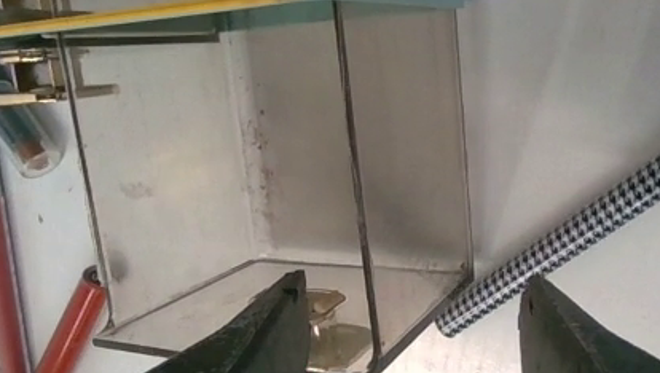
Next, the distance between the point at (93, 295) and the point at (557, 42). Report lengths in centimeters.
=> Just about 20.1 centimeters.
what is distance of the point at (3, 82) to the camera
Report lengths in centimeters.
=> 28.3 centimeters.
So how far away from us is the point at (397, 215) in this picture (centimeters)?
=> It's about 17.8 centimeters away.
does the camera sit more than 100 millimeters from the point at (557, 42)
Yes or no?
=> Yes.
